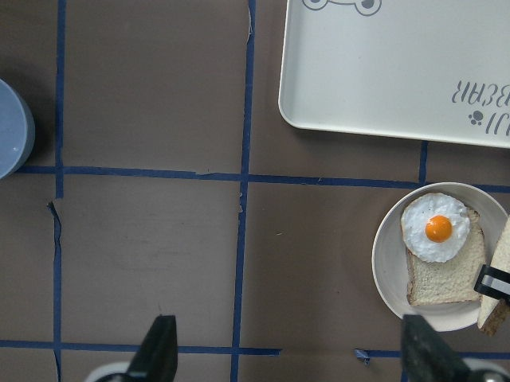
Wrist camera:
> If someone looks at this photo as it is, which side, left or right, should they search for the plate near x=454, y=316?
Right
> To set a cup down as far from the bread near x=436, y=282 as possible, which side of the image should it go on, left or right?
Left
